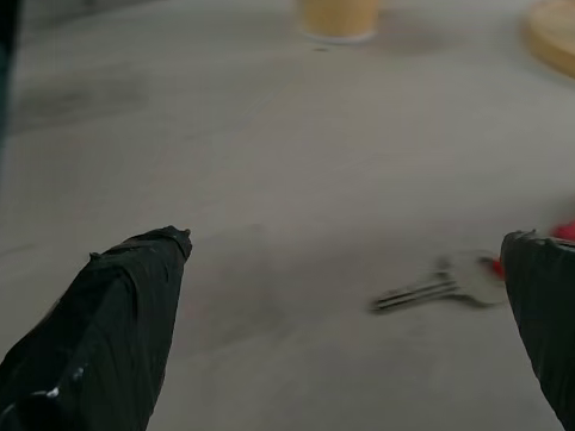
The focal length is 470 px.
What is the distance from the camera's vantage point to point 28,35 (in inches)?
12.31

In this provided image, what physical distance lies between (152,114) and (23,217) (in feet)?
0.27

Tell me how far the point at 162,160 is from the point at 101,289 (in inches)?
6.16

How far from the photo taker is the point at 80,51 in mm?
295

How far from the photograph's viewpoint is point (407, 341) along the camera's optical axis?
0.493 feet

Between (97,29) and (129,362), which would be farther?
(97,29)

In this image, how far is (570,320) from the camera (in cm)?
7.6

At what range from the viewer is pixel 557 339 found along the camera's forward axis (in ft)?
0.26

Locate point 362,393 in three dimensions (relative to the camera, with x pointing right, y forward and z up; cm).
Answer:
(2.2, 13.7, -5.2)

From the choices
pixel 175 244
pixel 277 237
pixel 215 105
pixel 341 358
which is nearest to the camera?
pixel 175 244

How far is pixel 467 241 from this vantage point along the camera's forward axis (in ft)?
0.59

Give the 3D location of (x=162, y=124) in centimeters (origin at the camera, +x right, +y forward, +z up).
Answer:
(-6.3, 23.8, 4.6)

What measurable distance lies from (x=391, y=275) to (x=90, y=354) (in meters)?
0.13

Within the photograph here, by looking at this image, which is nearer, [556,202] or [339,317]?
[339,317]

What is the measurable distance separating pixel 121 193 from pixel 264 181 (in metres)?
0.06

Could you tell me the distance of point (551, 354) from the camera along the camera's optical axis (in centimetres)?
8.1

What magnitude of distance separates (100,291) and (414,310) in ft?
0.38

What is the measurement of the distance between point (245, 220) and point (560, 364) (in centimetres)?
13.0

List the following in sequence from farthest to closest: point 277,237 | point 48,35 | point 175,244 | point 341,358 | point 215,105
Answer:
1. point 48,35
2. point 215,105
3. point 277,237
4. point 341,358
5. point 175,244

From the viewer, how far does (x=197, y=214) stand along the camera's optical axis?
19.2 cm

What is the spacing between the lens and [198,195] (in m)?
0.20

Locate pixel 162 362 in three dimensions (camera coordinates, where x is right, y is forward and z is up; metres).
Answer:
(-0.023, 0.088, -0.027)

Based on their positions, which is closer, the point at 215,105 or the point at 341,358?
the point at 341,358
